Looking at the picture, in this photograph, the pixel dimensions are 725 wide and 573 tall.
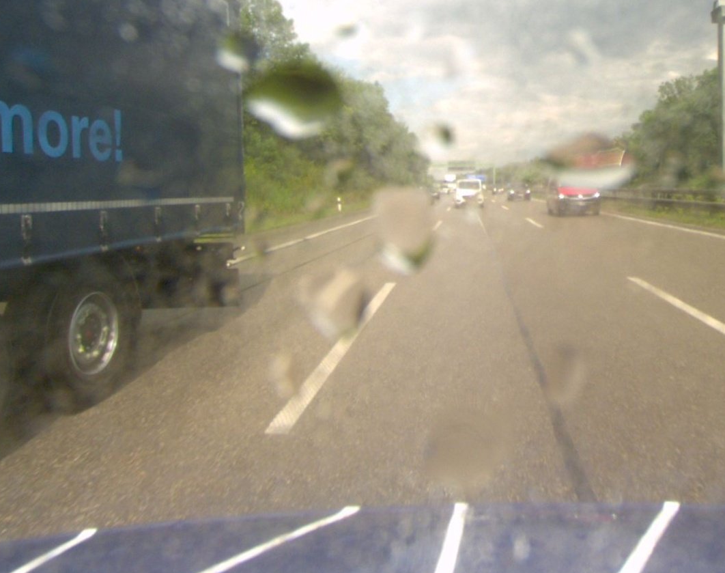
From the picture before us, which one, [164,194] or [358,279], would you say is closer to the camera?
[164,194]

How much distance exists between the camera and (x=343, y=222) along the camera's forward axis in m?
29.1

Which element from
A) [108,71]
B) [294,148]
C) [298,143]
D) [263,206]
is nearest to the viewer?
[108,71]

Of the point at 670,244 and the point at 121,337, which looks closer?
the point at 121,337

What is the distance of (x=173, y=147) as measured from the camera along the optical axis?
5.86m

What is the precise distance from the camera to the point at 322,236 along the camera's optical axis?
71.9 ft

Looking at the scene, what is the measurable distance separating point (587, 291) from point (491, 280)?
6.42ft

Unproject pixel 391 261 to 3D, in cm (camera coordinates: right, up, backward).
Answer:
(70, 58, -1393)

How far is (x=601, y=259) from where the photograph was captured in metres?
12.4

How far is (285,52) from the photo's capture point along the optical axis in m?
51.8

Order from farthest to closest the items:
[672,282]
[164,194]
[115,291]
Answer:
[672,282] > [164,194] > [115,291]

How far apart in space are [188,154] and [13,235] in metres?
2.40

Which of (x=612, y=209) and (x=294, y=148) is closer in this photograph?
(x=612, y=209)

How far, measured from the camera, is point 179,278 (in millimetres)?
6670

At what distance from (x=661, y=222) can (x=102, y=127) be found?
20.9m

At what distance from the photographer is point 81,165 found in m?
4.61

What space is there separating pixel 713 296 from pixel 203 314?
6665 mm

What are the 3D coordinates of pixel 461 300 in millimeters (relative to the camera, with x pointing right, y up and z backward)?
(1440, -196, -8896)

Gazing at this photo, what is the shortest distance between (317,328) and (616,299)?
13.3ft

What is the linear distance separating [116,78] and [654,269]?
30.1 feet

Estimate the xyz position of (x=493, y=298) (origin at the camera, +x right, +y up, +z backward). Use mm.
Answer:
(1899, -175, -8831)

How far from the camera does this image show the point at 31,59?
405 centimetres

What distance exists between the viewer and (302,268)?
43.8 ft
